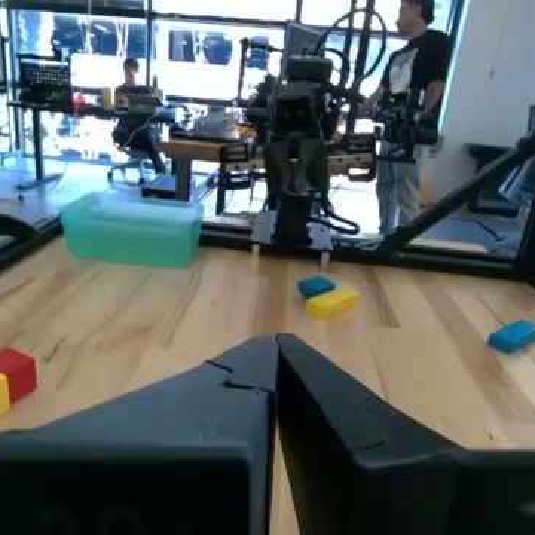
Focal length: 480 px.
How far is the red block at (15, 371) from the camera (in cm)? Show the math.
Real span ≈ 4.1 cm
Endpoints: (0, 351), (31, 393)
Span in pixels = √((31 - 0)² + (393 - 351)²) = 52 px
Distance from the camera = focal length · real span / span in pixels = 480 · 4.1 / 52 = 37.8 cm
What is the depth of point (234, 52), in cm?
445.2
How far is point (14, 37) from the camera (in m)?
4.38
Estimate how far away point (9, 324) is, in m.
0.48
